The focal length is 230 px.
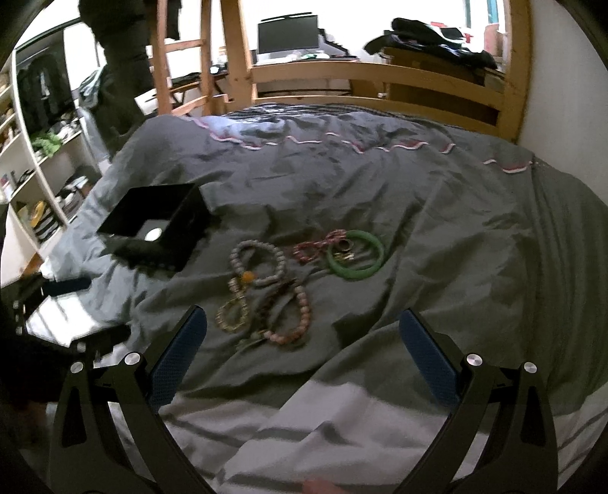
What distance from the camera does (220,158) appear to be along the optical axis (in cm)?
46.3

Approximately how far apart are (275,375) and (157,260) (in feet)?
0.710

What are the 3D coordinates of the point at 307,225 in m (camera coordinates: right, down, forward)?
(0.004, -0.028, 0.316)

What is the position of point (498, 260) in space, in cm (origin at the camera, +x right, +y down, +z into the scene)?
(17.8, 1.4, 16.0)

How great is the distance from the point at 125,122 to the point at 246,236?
4.923ft

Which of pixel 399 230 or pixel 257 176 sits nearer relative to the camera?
pixel 399 230

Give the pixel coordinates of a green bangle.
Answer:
[354,255]

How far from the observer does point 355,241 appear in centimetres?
31.0

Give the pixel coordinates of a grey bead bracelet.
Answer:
[258, 262]

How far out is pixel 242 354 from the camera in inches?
8.30

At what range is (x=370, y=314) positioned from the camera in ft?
0.707

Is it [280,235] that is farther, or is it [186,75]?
[186,75]

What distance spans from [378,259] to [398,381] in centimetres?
16.2

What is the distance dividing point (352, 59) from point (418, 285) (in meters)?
1.767

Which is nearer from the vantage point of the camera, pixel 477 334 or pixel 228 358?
pixel 477 334

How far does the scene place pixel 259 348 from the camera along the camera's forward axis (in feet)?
0.710

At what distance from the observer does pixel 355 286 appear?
0.838 feet

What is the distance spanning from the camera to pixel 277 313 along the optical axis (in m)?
0.239

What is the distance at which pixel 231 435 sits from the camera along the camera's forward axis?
151 mm

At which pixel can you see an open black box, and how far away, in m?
[156, 224], 0.357 m
